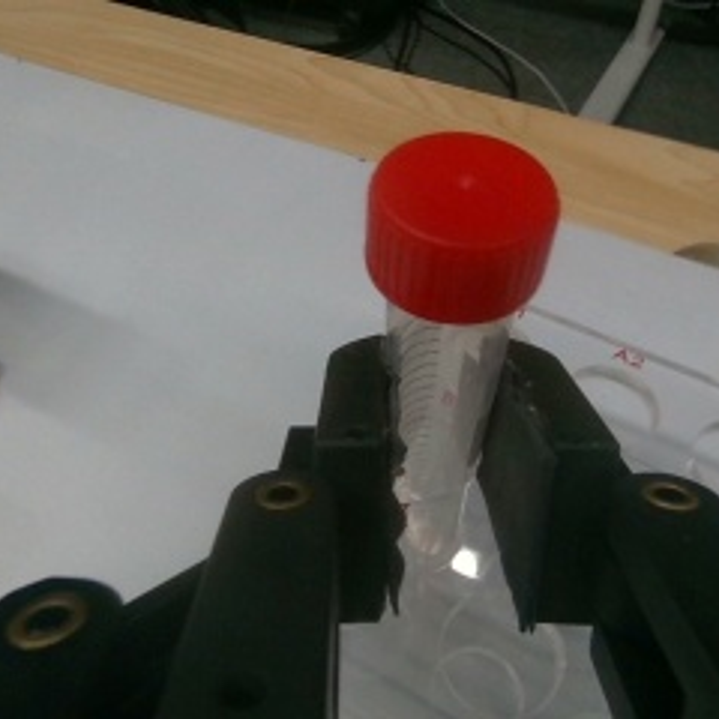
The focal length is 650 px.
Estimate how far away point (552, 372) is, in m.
0.090
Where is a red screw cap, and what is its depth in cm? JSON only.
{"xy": [465, 202], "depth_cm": 5.7}
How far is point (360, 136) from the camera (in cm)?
31.7
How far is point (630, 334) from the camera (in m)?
0.216
